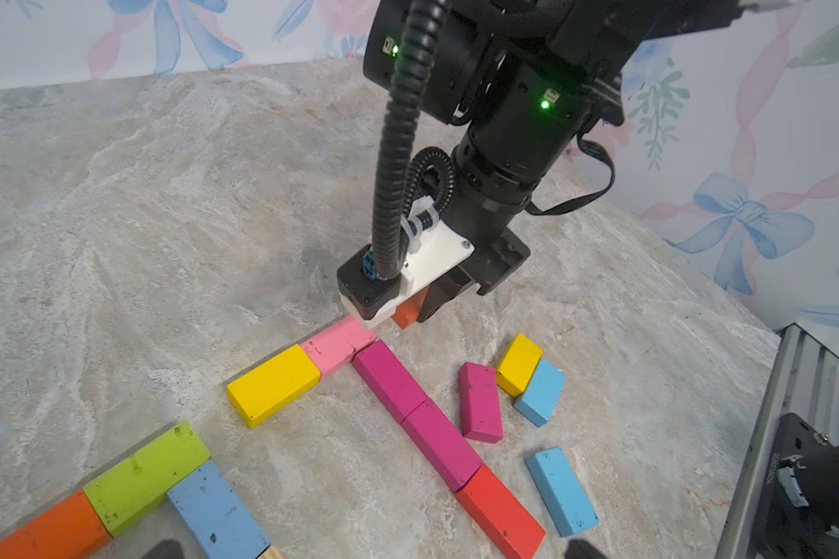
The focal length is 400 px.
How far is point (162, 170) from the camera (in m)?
0.381
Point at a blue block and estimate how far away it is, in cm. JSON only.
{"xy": [232, 539], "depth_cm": 22.5}
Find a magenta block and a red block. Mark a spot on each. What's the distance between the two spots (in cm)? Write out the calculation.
Magenta block: at (476, 376), depth ≈ 34.0 cm
Red block: at (508, 524), depth ≈ 27.6 cm
Gap in the image plane ≈ 8.9 cm
Depth gap = 34.0 - 27.6 = 6.4 cm
Total distance = √(gap in the image plane² + depth gap²) = √(8.9² + 6.4²) = 11.0 cm
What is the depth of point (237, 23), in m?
0.505
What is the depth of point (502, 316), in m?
0.409
